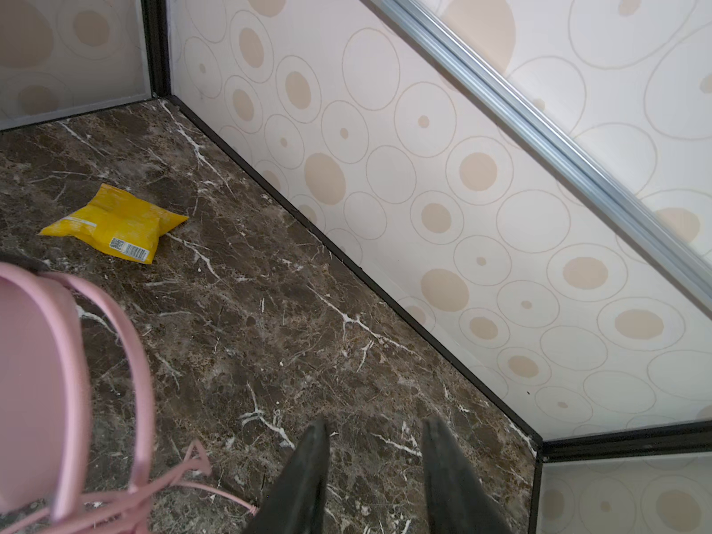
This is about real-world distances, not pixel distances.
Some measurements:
> I'd like to know the distance between point (94, 251) and point (593, 140).
721 mm
> I'd like to know the distance between point (253, 112) and point (510, 111).
509 mm
> I'd like to know the distance between point (454, 206) and point (374, 282).
265 mm
> Say the depth of point (454, 206).
509 mm
> Where along the depth axis is point (253, 112), counting from the camera?
642 mm
> Checking: how far is point (374, 282) from my camera right now?
701 mm
> What depth does the camera see point (510, 111) at?
365 mm
> How do point (593, 140) and point (663, 464) compare, which is closer to the camera?
point (593, 140)
